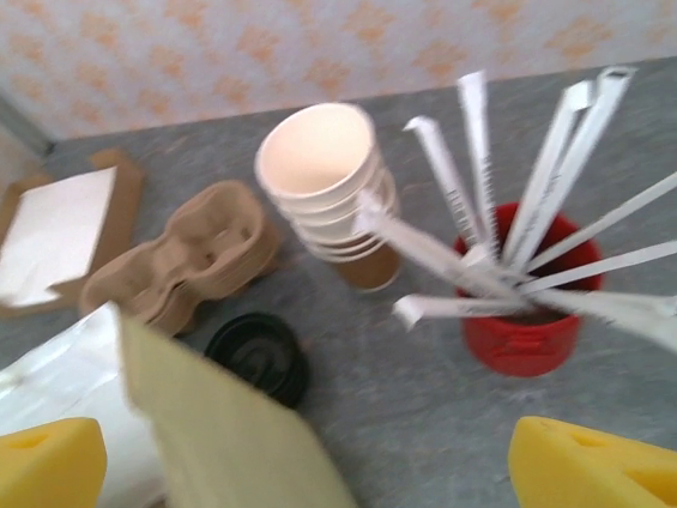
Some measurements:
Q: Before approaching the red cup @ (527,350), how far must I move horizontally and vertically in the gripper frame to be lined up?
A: right by 15.2 cm; down by 12.1 cm
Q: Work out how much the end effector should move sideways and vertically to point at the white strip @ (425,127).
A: right by 8.0 cm; up by 1.7 cm
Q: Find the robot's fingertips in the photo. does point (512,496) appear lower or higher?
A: lower
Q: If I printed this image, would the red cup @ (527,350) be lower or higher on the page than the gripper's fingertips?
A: higher
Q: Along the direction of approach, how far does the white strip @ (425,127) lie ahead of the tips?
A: 24.8 cm
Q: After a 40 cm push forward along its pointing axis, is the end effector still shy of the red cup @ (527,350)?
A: no
